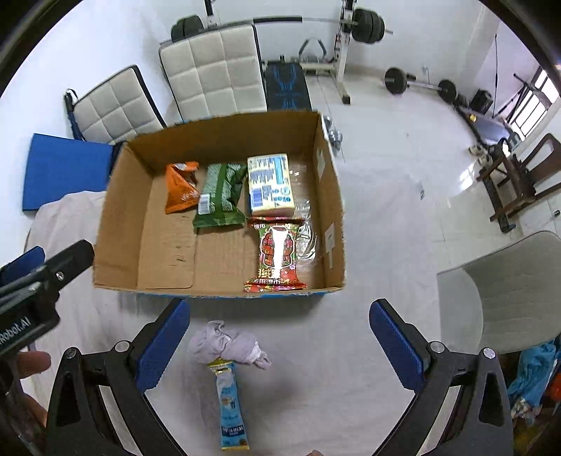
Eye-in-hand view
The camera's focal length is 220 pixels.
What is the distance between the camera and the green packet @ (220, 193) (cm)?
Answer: 29.9 centimetres
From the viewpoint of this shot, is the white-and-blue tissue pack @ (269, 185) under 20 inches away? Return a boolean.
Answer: true
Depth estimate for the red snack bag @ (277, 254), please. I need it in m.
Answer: 0.280 metres
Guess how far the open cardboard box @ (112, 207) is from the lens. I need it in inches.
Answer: 10.1 inches
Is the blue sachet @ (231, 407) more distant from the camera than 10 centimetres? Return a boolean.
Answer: true
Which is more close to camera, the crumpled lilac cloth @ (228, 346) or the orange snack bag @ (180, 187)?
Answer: the crumpled lilac cloth
